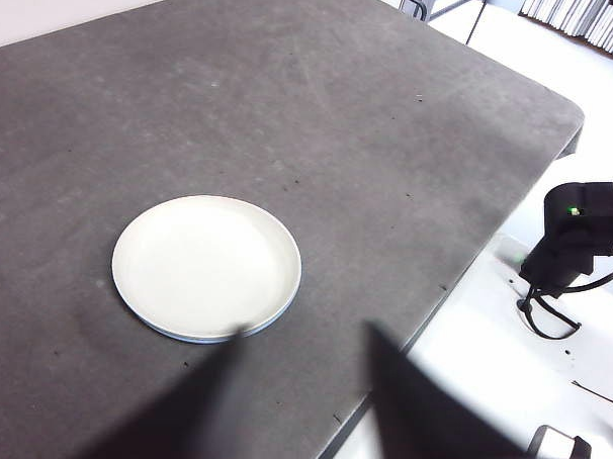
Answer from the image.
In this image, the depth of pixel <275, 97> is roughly 0.787 metres.
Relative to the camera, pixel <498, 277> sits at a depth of 0.602 metres.
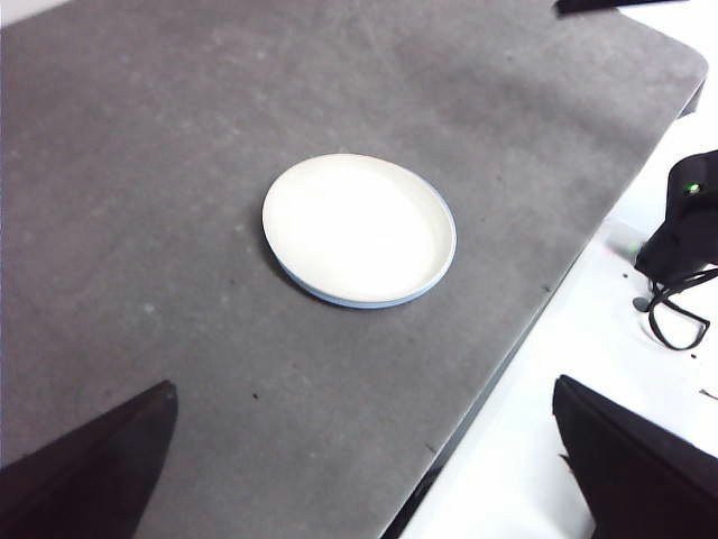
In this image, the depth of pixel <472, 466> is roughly 0.438 metres.
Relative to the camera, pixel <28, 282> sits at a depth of 0.489 metres.
